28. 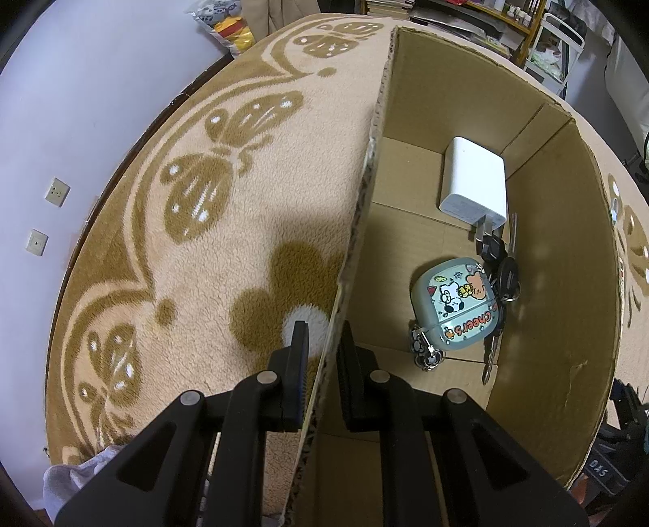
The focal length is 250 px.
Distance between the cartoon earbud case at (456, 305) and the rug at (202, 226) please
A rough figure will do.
199 mm
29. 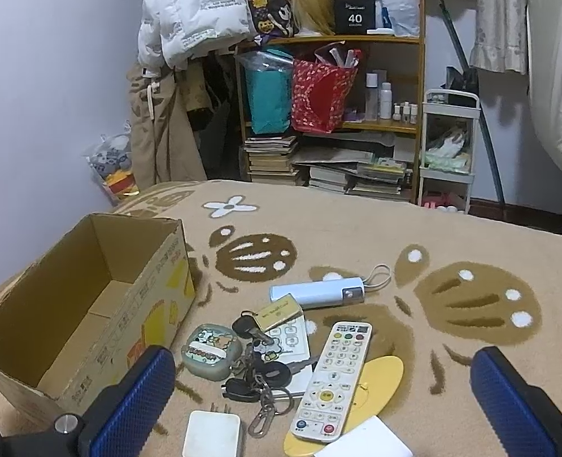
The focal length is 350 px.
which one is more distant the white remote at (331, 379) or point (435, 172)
point (435, 172)
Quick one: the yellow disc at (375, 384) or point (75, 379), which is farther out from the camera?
the yellow disc at (375, 384)
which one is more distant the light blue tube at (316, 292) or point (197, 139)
point (197, 139)
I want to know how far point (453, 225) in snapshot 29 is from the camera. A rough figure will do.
526 mm
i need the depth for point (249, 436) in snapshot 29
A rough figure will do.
260 mm
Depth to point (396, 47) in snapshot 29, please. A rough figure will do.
1145 mm
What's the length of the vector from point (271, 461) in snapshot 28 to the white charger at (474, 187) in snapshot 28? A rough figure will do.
244 mm
